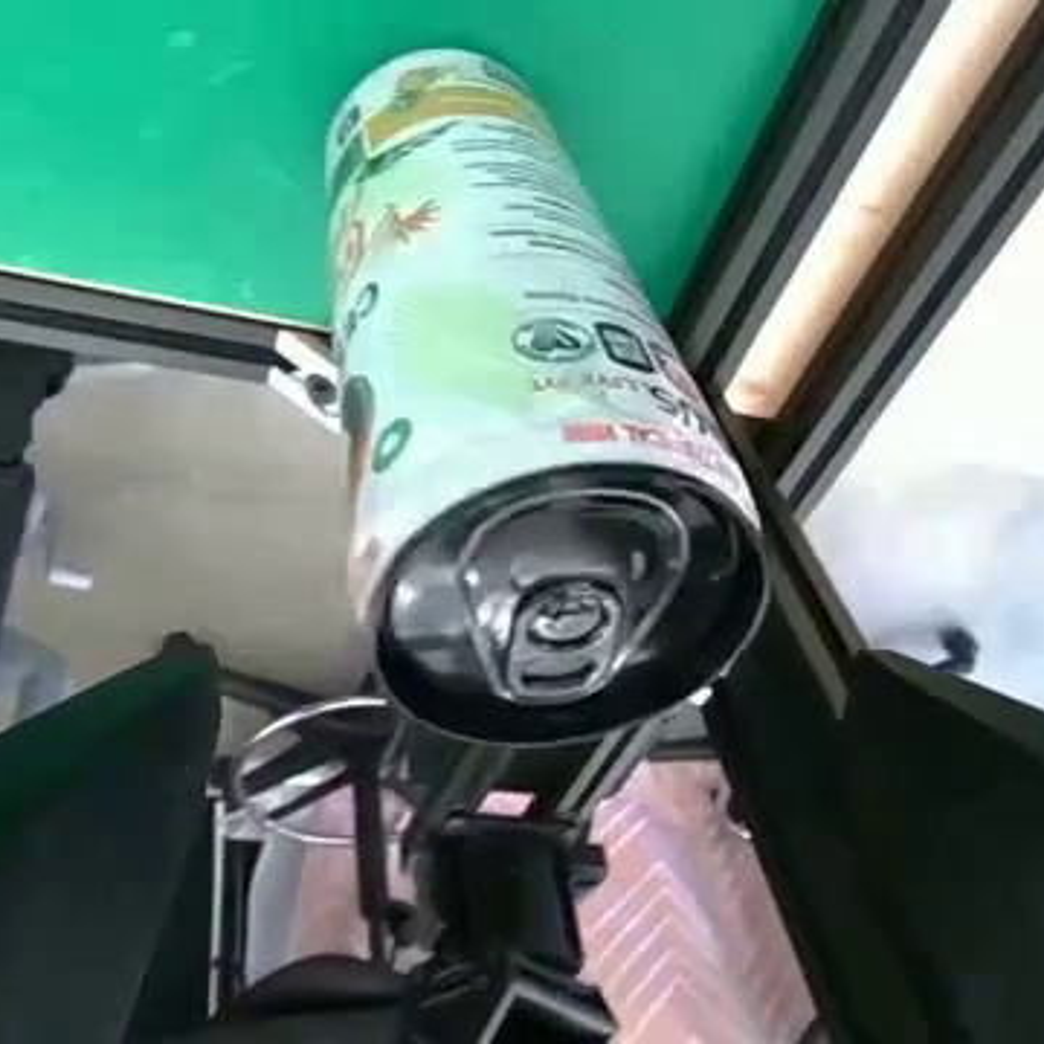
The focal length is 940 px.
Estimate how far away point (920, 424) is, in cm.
31.8
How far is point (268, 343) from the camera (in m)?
0.267
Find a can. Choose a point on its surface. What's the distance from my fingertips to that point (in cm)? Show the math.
Where the fingertips would meet: at (544, 686), depth ≈ 10.9 cm
Can: at (561, 584), depth ≈ 12.5 cm
Forward = object depth - fingertip depth = 12.5 - 10.9 = 1.6 cm
Right of the fingertips ≈ 0.4 cm
Down from the fingertips ≈ -1.1 cm
Total distance = sqrt(forward^2 + right^2 + down^2) = sqrt(1.6^2 + 0.4^2 + (-1.1)^2) = 2.0 cm
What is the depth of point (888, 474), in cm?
33.2
